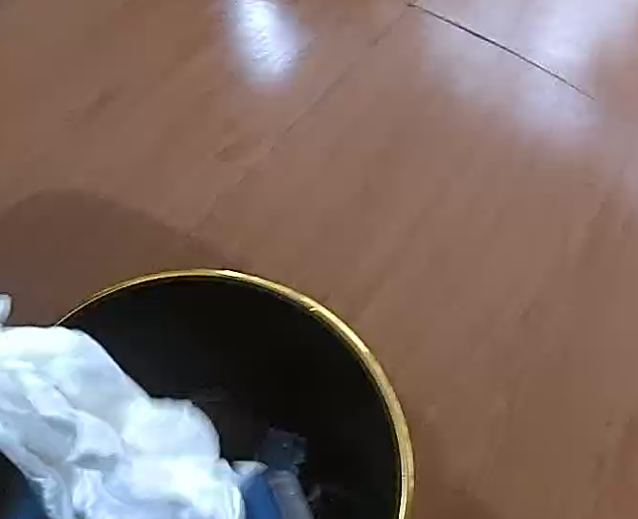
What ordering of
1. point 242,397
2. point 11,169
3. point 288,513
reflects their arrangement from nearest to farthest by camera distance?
point 288,513, point 242,397, point 11,169

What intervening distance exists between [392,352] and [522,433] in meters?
0.17

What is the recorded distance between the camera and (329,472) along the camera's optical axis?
445mm

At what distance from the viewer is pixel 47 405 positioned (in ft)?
0.34

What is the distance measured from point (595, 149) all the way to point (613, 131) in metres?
0.07

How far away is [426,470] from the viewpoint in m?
0.57

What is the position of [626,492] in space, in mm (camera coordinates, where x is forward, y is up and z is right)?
(571, -238, 371)

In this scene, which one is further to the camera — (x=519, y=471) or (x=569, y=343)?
(x=569, y=343)

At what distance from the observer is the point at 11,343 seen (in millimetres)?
108

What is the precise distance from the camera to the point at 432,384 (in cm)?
61.6

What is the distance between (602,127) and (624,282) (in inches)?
10.76

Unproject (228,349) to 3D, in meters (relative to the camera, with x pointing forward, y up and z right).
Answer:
(0.422, -0.066, -0.066)

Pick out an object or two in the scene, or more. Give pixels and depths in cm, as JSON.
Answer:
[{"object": "crumpled white tissue", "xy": [108, 445], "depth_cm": 10.4}, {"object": "round black gold-rimmed bin", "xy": [405, 445], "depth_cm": 31.7}]

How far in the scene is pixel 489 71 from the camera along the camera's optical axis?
0.88 metres

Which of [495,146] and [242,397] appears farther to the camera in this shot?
[495,146]

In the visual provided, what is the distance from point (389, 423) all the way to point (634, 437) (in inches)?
17.94

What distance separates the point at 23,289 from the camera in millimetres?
634

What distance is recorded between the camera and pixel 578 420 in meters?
0.61
